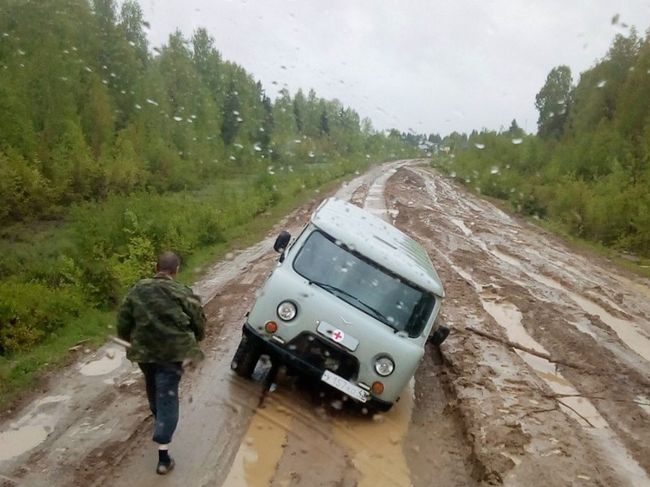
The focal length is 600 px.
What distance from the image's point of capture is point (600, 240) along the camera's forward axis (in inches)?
884

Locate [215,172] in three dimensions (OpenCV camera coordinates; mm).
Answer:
(-7762, -5041, 42750)

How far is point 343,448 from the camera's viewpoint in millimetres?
5469

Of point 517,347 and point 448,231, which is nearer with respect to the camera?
point 517,347

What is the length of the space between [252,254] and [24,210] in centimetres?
1236

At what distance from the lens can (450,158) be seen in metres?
60.5

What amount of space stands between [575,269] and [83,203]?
1601cm

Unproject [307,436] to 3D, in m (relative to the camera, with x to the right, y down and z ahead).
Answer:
(-0.16, 1.79, 5.59)

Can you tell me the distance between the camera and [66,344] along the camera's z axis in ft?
26.6

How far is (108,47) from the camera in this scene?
1414 inches

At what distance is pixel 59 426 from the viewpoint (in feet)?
18.1

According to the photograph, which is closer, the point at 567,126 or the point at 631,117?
the point at 631,117

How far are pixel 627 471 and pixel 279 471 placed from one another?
3.08 metres

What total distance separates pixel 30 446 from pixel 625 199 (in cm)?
2245

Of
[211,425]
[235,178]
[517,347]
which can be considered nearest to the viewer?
[211,425]

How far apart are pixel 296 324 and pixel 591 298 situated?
8.84 metres

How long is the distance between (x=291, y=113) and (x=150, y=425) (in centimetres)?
6253

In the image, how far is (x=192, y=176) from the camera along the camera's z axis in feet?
125

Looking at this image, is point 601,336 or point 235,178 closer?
point 601,336

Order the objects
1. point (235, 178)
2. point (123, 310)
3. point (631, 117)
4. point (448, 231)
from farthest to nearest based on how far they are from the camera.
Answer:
point (235, 178)
point (631, 117)
point (448, 231)
point (123, 310)

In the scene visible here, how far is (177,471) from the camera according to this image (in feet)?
15.4

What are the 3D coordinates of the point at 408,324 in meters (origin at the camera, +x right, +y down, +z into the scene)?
(0.85, 0.82, 6.15)

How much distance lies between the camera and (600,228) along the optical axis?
74.3 ft
